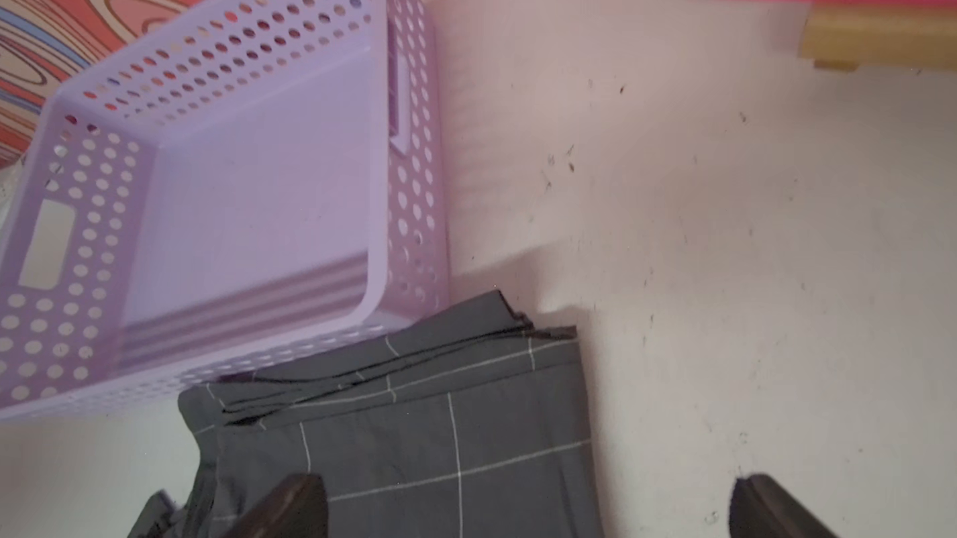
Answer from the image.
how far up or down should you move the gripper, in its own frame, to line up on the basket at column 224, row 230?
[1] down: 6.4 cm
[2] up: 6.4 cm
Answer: 1
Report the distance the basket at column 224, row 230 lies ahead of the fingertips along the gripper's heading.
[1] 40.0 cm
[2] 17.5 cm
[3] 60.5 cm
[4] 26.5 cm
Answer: 4
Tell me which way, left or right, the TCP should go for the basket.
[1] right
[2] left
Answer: 2
